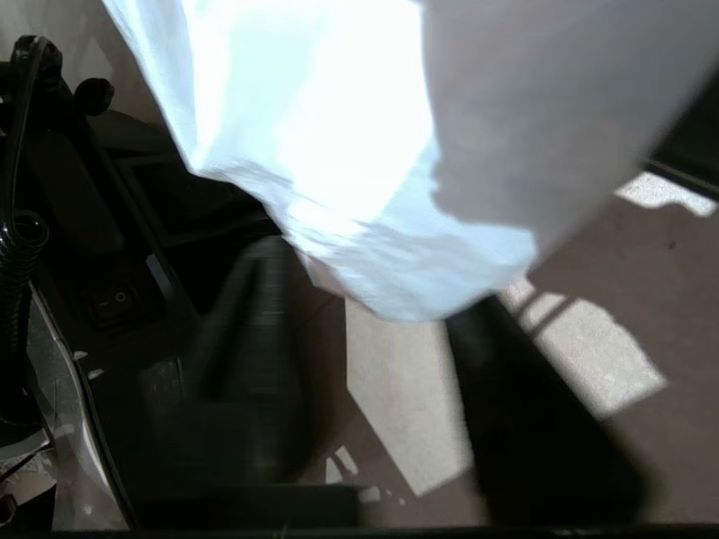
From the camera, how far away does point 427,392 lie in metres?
0.428

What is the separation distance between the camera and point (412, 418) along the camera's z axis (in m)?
0.446

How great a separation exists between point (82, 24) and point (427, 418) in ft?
2.180

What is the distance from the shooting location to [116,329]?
0.845 feet

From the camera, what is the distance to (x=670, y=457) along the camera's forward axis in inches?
12.54

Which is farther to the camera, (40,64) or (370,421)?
(370,421)

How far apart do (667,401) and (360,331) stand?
0.239 metres

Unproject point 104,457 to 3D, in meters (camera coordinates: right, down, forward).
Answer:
(-0.129, 0.095, 0.232)

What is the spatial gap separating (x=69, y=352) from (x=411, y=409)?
0.981ft

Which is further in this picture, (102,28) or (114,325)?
(102,28)

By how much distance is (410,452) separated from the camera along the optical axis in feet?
1.506

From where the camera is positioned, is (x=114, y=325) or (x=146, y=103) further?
(x=146, y=103)

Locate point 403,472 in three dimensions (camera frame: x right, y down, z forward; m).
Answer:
(0.042, 0.198, 0.472)

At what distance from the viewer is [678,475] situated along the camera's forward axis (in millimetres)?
318

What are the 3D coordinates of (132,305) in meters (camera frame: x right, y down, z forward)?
(-0.132, 0.021, 0.271)

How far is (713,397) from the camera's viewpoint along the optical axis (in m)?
0.296

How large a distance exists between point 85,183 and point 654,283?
35.1 cm

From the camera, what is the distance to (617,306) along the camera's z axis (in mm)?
313

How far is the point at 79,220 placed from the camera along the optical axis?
0.900 feet

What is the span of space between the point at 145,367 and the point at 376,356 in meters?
0.236

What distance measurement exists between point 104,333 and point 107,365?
18mm
